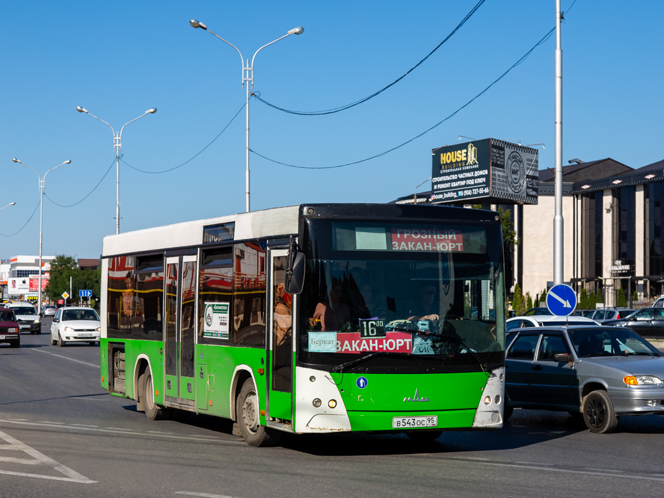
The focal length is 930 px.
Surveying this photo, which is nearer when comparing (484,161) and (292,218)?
(292,218)

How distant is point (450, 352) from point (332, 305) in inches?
53.4

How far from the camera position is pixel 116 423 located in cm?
1304

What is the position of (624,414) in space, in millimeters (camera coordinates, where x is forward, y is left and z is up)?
(12274, -3891, -2207)

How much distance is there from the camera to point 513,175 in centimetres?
6443

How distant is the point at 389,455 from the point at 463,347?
1.46 m

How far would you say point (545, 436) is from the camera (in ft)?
39.0

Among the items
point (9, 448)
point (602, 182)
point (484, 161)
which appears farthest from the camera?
point (602, 182)

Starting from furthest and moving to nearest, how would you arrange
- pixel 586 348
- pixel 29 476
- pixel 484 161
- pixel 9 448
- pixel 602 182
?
pixel 602 182
pixel 484 161
pixel 586 348
pixel 9 448
pixel 29 476

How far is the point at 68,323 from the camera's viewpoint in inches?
1512

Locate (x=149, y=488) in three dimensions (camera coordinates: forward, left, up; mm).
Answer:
(7941, 1556, -2048)

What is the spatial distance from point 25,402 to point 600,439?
9899mm

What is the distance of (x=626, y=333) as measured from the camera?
513 inches

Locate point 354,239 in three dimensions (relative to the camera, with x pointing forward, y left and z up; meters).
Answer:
(9.58, -0.23, 0.10)

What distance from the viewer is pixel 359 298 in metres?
9.40

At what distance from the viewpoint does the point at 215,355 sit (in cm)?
1127

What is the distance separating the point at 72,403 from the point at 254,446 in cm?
649

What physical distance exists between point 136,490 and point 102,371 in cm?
737

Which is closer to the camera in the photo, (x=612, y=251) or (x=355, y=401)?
(x=355, y=401)

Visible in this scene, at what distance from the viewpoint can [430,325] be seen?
9.53 meters

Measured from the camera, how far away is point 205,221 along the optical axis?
1202cm

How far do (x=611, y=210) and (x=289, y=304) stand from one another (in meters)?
69.3

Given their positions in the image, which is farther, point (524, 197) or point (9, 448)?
point (524, 197)
